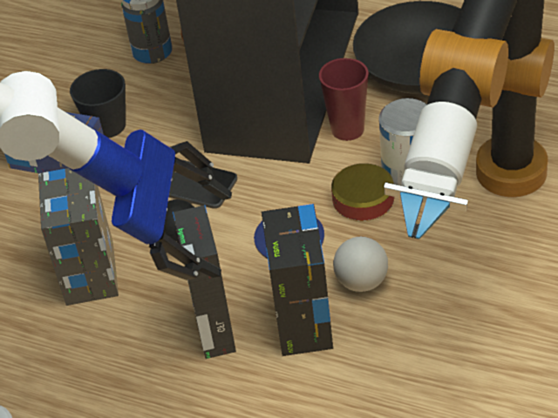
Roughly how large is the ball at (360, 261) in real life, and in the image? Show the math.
Real size ≈ 6.8 cm
Edges: (360, 237), (360, 291)
Apparent size = 291 - 237 = 54 px
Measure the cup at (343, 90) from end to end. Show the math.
Real size ≈ 11.8 cm
Edges: (343, 58), (343, 140)
Apparent size = 140 - 58 = 82 px
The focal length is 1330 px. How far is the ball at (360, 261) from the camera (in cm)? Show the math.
Depth = focal length · real size / apparent size = 1330 · 6.8 / 54 = 167.5 cm
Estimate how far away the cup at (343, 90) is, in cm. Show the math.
Depth = focal length · real size / apparent size = 1330 · 11.8 / 82 = 191.4 cm
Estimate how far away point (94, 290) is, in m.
1.73
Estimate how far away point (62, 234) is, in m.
1.65
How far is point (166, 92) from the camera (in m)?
2.02
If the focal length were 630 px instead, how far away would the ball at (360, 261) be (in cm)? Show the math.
Depth = focal length · real size / apparent size = 630 · 6.8 / 54 = 79.3 cm
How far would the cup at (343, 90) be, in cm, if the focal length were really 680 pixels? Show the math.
Depth = focal length · real size / apparent size = 680 · 11.8 / 82 = 97.9 cm
